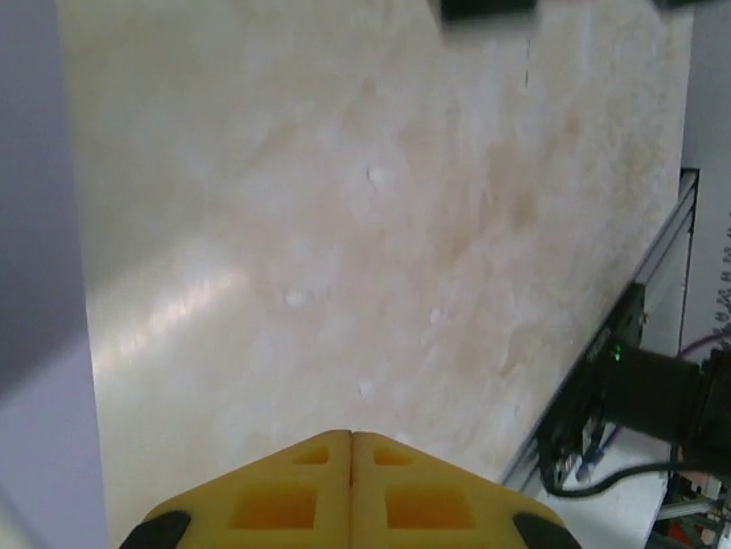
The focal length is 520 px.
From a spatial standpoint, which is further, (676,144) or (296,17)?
(676,144)

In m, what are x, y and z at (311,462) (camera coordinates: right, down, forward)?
(-0.008, 0.029, 0.081)

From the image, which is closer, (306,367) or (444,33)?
(306,367)

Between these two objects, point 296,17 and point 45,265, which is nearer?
point 45,265

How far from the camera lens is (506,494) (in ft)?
0.229

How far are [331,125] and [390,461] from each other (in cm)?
10.8

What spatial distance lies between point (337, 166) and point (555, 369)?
25.6cm

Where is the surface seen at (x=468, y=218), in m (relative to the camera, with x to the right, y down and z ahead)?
(0.045, -0.024, 0.231)

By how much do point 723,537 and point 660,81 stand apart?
13.278 ft

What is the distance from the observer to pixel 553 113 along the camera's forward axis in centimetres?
27.6

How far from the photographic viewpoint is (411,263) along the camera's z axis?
0.204 metres

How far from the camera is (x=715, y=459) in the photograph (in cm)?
33.8

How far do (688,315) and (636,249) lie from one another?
11.53 inches

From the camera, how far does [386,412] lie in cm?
21.1

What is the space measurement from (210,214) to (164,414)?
0.053 metres

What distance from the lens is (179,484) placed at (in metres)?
0.140

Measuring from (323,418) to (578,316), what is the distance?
252 mm

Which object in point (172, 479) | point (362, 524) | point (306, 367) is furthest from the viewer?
point (306, 367)

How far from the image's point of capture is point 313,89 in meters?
0.150

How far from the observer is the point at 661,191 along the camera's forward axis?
48.1cm

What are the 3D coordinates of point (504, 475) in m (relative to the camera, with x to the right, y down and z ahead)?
(0.085, 0.123, 0.323)

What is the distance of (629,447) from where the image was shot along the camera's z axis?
0.542m

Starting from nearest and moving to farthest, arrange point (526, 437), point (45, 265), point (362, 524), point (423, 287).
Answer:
1. point (362, 524)
2. point (45, 265)
3. point (423, 287)
4. point (526, 437)
